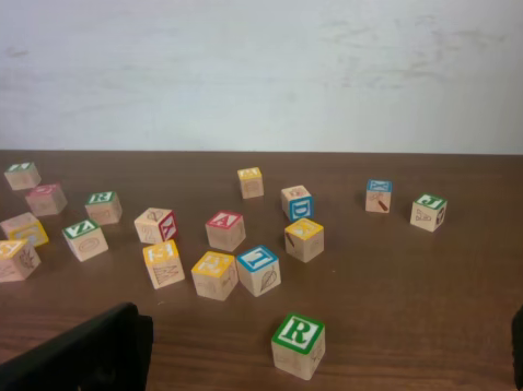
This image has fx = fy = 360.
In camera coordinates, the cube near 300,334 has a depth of ten inches.
